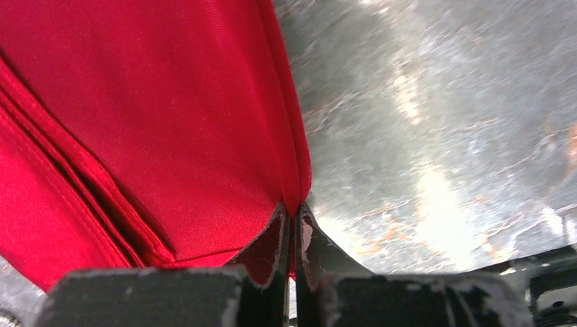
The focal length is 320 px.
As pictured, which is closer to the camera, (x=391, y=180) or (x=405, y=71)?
(x=405, y=71)

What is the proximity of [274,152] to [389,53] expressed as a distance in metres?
0.057

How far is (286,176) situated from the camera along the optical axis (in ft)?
0.448

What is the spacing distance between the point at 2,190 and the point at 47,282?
0.065 meters

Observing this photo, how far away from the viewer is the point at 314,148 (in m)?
0.135

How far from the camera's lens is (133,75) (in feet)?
0.388

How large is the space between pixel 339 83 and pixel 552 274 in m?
0.166

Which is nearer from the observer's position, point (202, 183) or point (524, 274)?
point (202, 183)

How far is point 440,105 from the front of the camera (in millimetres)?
123

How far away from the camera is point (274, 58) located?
0.370ft

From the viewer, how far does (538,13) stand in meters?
0.104

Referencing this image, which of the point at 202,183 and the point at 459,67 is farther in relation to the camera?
the point at 202,183

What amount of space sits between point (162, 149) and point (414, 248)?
0.133 metres

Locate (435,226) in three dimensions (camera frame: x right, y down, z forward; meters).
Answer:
(0.074, 0.032, 0.157)

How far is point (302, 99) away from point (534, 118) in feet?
0.305

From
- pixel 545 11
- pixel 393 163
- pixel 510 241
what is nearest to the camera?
pixel 545 11

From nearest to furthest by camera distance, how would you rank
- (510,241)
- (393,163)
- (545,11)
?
(545,11), (393,163), (510,241)

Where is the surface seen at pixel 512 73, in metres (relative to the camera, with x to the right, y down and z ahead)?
(0.082, -0.033, 0.115)

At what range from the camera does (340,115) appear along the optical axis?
127 mm

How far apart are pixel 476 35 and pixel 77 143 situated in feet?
0.520

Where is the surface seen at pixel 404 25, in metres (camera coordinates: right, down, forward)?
(0.039, -0.047, 0.108)

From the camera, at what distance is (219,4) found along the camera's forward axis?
0.104 m

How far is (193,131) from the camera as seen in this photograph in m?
0.130
